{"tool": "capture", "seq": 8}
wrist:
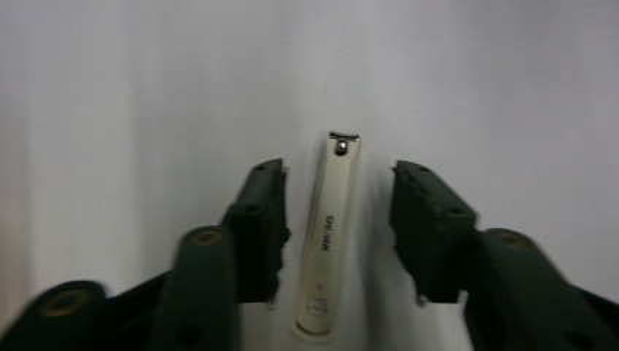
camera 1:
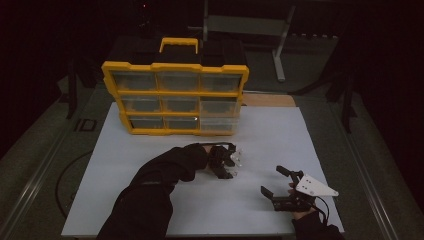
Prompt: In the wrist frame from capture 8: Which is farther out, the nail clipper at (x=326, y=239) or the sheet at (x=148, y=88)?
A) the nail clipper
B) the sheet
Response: B

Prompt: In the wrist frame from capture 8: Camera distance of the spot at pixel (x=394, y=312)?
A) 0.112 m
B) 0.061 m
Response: A

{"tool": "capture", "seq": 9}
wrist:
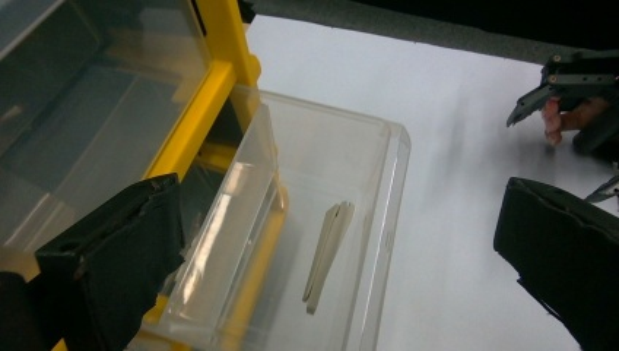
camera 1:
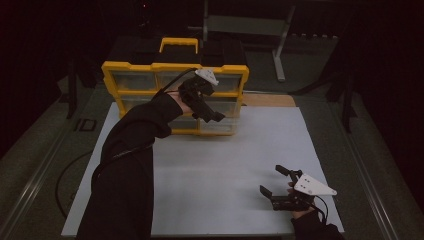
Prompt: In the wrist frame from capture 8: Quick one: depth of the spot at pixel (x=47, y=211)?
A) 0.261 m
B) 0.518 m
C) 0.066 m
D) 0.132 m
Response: D

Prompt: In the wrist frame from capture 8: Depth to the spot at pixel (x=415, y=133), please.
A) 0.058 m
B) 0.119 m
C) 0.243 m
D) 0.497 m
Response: B

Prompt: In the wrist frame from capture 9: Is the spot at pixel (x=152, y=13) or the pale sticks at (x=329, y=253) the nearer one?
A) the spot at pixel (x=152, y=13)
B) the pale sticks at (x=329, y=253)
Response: A

